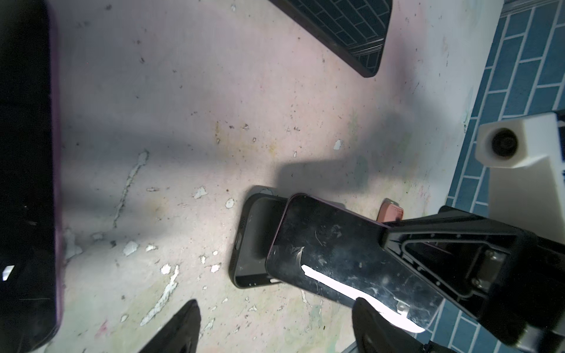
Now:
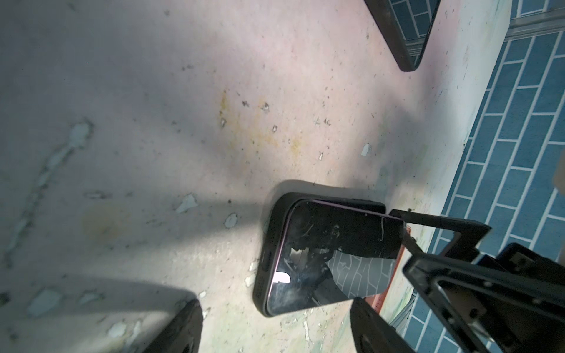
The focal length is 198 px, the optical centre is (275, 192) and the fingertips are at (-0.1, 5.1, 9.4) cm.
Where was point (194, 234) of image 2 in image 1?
[206, 212]
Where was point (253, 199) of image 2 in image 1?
[244, 188]
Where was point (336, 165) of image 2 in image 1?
[310, 159]
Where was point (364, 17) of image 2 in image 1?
[318, 48]
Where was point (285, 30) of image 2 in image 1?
[254, 75]
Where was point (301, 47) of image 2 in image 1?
[267, 83]
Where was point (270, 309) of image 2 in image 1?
[267, 269]
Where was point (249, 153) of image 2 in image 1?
[237, 158]
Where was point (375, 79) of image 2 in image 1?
[337, 89]
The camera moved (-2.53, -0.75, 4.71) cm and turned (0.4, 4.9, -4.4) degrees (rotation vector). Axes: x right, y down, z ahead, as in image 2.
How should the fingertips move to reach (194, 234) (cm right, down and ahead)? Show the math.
Same point in image 1: (206, 212)
Lens distortion: small
Corrected for the turn = (206, 212) rotated by (-0.4, -4.9, 4.4) degrees = (185, 208)
Disparity in y = 208 - 234 = -26 px
Pixels from centre = 208 - 192 = 16 px
Depth = (focal length * move down - pixels from centre * move ahead) / disparity = (198 * (-0.75) - 16 * 4.71) / (-26) = (-148.5 - 75.36) / (-26) = -223.86 / (-26) = 8.6 cm
Right of the camera = (x - centre x) * depth / focal length = (194 - 275) * 8.6 / 198 = -3.5 cm
Down from the camera = (y - centre y) * depth / focal length = (234 - 192) * 8.6 / 198 = 1.8 cm
Offset = (right, down, depth) - fingertips = (-3.5, 1.8, 8.6) - (-0.1, 5.1, 9.4) = (-3.4, -3.3, -0.8) cm
Would the fingertips close on that exact spot? no
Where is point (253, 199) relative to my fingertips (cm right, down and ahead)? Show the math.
Same point in image 1: (244, 188)
Lens distortion: small
Corrected for the turn = (244, 188) rotated by (-0.4, -4.9, 4.4) degrees = (227, 186)
Disparity in x = 227 - 253 = -26 px
Pixels from centre = 227 - 275 = -48 px
Depth = (focal length * move right - pixels from centre * move ahead) / disparity = (198 * (-2.53) - (-48) * 4.71) / (-26) = (-500.94 - (-226.08)) / (-26) = -274.86 / (-26) = 10.6 cm
Right of the camera = (x - centre x) * depth / focal length = (253 - 275) * 10.6 / 198 = -1.2 cm
Down from the camera = (y - centre y) * depth / focal length = (199 - 192) * 10.6 / 198 = 0.4 cm
Offset = (right, down, depth) - fingertips = (-1.2, 0.4, 10.6) - (-0.1, 5.1, 9.4) = (-1.1, -4.7, 1.2) cm
Would the fingertips close on that exact spot? no
